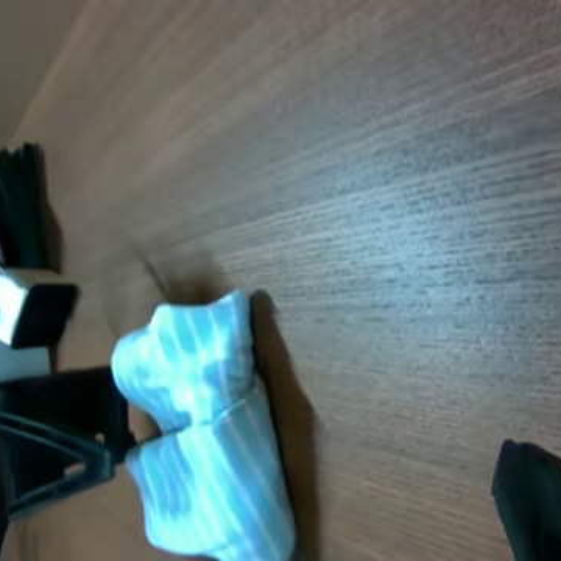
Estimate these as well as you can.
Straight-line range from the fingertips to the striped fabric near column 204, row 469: 14.9 cm.
